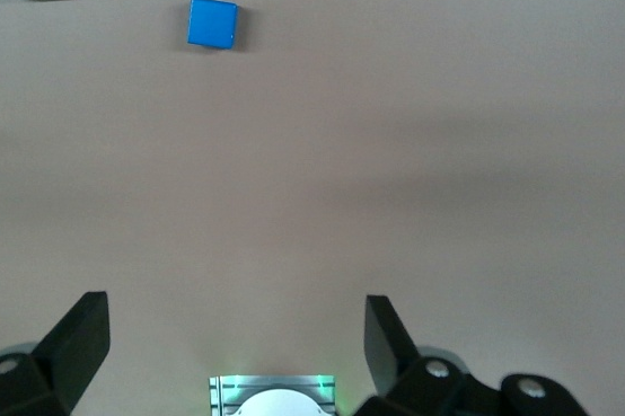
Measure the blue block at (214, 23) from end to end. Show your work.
Real size: about 5.0 cm
Endpoints: (189, 20), (235, 27)
Apparent size = sqrt((235 - 189)^2 + (27 - 20)^2) = 47 px
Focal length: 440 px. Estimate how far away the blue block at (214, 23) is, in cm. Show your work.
Depth = focal length * real size / apparent size = 440 * 5.0 / 47 = 46.8 cm
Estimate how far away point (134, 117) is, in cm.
56.3
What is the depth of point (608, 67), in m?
0.547
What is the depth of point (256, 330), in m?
0.658
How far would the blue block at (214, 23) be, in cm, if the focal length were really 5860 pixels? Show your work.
Depth = focal length * real size / apparent size = 5860 * 5.0 / 47 = 623.4 cm
